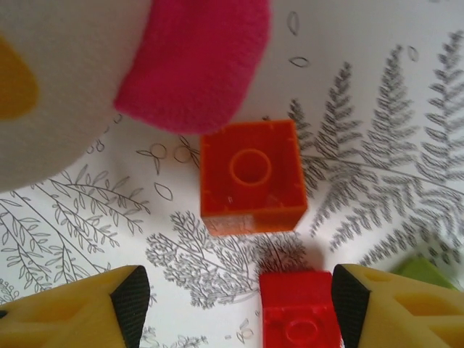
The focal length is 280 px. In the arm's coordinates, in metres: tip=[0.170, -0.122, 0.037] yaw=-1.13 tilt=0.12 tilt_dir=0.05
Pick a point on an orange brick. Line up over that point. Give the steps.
Orange brick: at (252, 177)
Spot straight below the gripper: (236, 233)
Error right in the image ~ 0.005 m
Error up in the image ~ 0.032 m
Image right, in the arm's axes = (cos(yaw), sin(yaw)) = (cos(-1.13), sin(-1.13)) = (0.427, -0.904)
Image up, in the arm's axes = (-sin(yaw), cos(yaw)) = (0.904, 0.427)
Move = error right * image right + error up * image up = 0.005 * (0.427, -0.904) + 0.032 * (0.904, 0.427) = (0.031, 0.009) m
Goal = tip + move = (0.170, -0.122) + (0.031, 0.009) = (0.201, -0.113) m
Distance to move = sqrt(0.031**2 + 0.009**2) = 0.032 m
Lined up before moving (within 0.02 m)? 0.032 >= 0.02, so no
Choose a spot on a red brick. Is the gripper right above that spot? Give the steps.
Red brick: at (299, 315)
Spot straight below the gripper: (236, 233)
Error right in the image ~ 0.022 m
Error up in the image ~ -0.023 m
Image right, in the arm's axes = (cos(yaw), sin(yaw)) = (cos(-1.13), sin(-1.13)) = (0.427, -0.904)
Image up, in the arm's axes = (-sin(yaw), cos(yaw)) = (0.904, 0.427)
Move = error right * image right + error up * image up = 0.022 * (0.427, -0.904) + (-0.023) * (0.904, 0.427) = (-0.011, -0.030) m
Goal = tip + move = (0.170, -0.122) + (-0.011, -0.030) = (0.159, -0.152) m
Distance to move = sqrt((-0.011)**2 + (-0.030)**2) = 0.032 m
Lined up (within 0.02 m)? 0.032 >= 0.02, so no
